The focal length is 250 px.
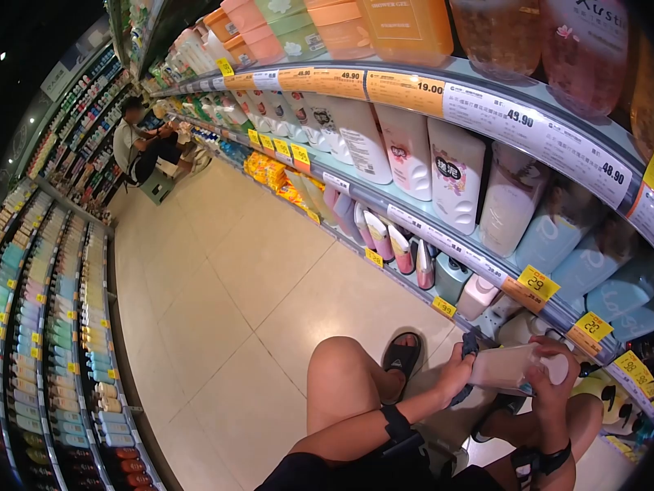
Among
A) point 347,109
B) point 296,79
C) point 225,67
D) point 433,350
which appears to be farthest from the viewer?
point 433,350

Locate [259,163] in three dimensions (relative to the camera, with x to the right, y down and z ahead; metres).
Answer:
(-0.324, -0.396, 1.141)

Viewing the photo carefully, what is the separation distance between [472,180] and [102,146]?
17.903 feet

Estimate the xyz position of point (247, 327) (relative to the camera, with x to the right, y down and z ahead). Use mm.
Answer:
(-357, 371, 1059)

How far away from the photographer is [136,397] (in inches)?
43.27

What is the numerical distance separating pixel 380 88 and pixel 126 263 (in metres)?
2.695

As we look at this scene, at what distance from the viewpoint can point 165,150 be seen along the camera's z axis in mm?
1780

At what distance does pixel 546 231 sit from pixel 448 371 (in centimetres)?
27.4

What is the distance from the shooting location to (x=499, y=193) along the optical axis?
25.7cm

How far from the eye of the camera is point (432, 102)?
19.0 cm

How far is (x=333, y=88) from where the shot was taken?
0.273 metres

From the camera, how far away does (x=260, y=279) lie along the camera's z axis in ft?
3.768

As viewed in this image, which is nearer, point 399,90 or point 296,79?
point 399,90

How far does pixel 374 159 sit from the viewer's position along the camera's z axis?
455 millimetres

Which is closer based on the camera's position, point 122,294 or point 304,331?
point 304,331

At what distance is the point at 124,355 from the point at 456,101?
2.144 meters

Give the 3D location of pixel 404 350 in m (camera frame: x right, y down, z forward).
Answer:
(0.256, 0.341, 0.746)

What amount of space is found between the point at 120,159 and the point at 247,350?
1.957 meters

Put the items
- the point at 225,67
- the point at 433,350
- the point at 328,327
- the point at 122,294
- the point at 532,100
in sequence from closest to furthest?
the point at 532,100 → the point at 225,67 → the point at 433,350 → the point at 328,327 → the point at 122,294

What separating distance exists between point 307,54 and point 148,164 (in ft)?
7.230

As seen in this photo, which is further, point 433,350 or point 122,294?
point 122,294

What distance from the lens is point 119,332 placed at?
142.2 cm

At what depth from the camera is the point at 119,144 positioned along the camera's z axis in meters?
1.451
